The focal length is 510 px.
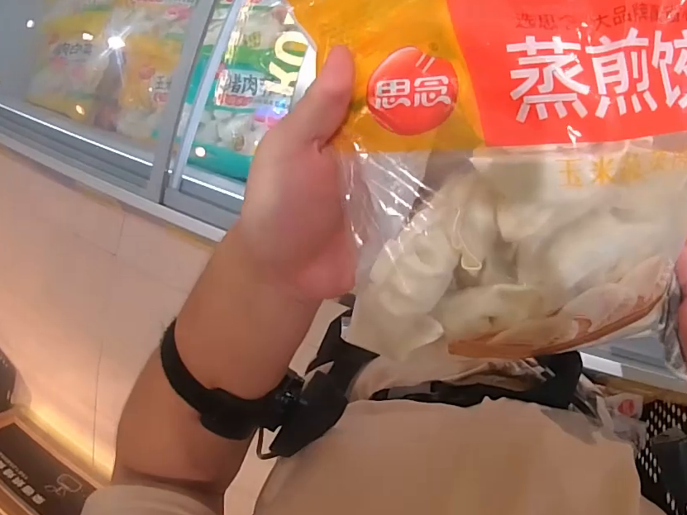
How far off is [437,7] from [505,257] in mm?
132

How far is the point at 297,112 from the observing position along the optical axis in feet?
0.738

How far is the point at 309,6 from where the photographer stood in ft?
0.806

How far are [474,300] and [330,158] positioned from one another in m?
0.098

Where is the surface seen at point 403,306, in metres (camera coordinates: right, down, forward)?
(0.029, 0.024, 0.248)

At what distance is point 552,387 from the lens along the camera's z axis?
0.377 metres

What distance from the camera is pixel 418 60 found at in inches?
9.01

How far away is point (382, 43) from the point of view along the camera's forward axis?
0.235 metres

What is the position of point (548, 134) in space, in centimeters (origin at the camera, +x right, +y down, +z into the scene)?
(9.1, -5.5, 21.0)

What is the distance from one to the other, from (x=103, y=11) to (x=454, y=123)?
2.952ft

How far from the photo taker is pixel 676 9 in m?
0.177

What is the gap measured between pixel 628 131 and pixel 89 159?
0.634 metres

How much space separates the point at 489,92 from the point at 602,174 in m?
0.063

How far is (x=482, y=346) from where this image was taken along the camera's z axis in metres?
0.260

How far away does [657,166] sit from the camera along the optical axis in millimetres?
199

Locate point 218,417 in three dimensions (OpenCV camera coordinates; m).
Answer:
(-0.080, 0.098, 0.298)

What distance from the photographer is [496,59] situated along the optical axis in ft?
0.679
